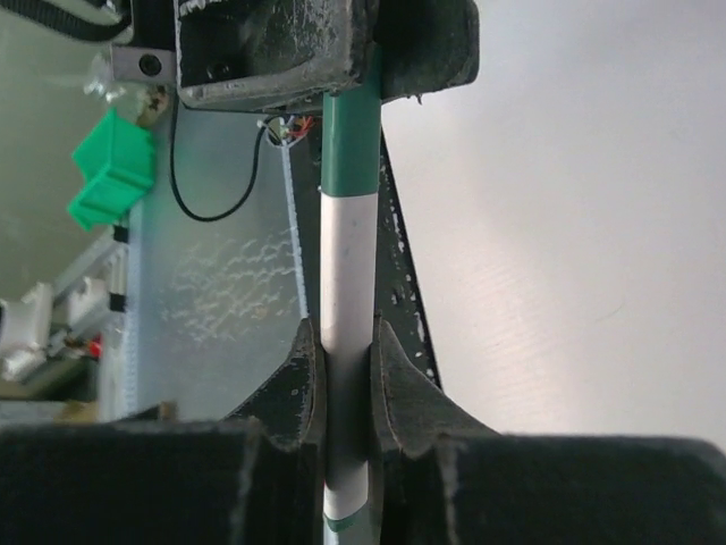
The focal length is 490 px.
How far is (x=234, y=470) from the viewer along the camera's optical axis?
3.3 cm

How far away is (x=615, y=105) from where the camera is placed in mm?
329

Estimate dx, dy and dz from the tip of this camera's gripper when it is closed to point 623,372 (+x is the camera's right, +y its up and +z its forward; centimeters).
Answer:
(15.8, -4.3, 14.0)

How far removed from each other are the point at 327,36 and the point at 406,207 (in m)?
0.344

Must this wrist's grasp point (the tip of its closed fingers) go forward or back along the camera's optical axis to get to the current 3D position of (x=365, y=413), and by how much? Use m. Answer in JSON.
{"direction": "back", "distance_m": 0.069}

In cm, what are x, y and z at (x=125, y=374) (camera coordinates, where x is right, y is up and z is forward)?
(-34.6, -14.7, 70.2)

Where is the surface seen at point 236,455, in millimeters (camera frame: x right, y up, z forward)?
(-9, -13, 33)

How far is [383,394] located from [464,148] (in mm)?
347

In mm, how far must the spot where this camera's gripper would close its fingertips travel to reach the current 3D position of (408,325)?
252

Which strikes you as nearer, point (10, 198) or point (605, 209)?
point (605, 209)

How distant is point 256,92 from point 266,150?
19.99 inches

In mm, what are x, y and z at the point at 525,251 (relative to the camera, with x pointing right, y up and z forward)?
(115, 15, 348)

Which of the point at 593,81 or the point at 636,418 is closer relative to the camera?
the point at 636,418

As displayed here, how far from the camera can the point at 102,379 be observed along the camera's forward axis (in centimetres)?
74.9

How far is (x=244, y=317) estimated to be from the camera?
54.2 cm

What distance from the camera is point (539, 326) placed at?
32.9cm

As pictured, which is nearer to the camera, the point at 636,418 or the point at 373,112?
the point at 373,112

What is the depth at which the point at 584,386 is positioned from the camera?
0.302 meters

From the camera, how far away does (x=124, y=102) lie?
0.804 metres

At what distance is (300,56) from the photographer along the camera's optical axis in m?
0.094

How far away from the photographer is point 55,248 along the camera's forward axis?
1779mm

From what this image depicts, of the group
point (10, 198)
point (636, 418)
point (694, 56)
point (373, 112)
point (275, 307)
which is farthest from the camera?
point (10, 198)

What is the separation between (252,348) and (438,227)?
0.800ft

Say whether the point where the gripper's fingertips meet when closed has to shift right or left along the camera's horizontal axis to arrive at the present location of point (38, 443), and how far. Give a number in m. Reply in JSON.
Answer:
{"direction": "left", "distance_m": 0.019}

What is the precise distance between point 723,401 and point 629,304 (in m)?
0.069

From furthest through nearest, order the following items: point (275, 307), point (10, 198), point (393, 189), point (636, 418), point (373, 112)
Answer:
point (10, 198)
point (275, 307)
point (393, 189)
point (636, 418)
point (373, 112)
